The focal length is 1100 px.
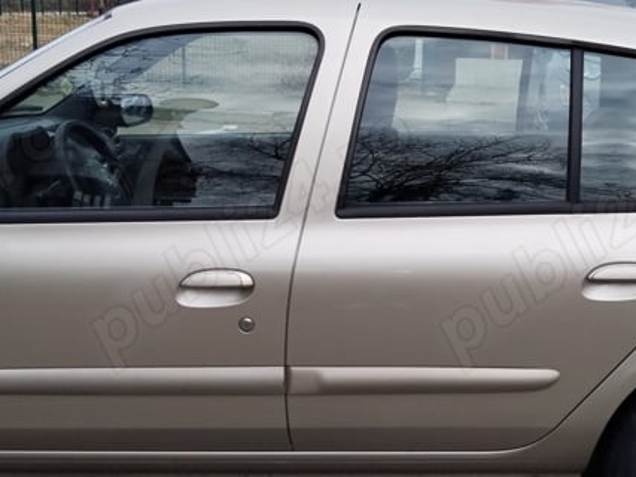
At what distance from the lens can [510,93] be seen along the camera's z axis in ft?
10.7

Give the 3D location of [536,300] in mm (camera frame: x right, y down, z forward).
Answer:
(621, 175, 3087)

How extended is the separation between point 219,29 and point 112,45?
0.33 m

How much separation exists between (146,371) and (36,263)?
17.2 inches

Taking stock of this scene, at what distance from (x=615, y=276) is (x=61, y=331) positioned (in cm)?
159

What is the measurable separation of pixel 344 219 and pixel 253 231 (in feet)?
0.86

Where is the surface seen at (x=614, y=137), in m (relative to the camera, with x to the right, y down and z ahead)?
(0.87, -0.30, 3.20)

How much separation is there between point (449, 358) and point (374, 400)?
251 mm

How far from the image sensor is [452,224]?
3149 mm

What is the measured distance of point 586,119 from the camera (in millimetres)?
3218

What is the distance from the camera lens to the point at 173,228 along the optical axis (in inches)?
127

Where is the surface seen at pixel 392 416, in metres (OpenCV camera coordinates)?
(0.22, 0.52, 3.23)

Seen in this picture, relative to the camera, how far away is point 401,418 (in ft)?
10.6

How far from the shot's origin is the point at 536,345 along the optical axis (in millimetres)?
3123

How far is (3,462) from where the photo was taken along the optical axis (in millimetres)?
3426

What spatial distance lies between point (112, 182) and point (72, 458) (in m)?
0.84

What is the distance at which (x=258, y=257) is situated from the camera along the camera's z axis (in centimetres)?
314

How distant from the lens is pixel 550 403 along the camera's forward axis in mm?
3171
